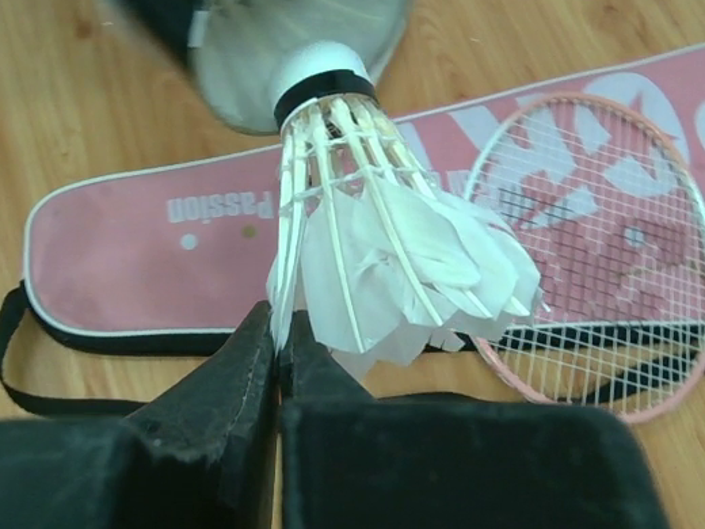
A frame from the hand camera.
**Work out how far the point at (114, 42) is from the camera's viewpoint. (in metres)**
0.401 m.

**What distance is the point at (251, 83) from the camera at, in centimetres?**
14.1 cm.

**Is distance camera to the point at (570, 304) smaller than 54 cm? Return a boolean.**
True

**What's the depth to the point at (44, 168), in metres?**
0.364 m.

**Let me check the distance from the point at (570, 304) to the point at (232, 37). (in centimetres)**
33.7 cm.

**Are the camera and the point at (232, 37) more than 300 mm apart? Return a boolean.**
False

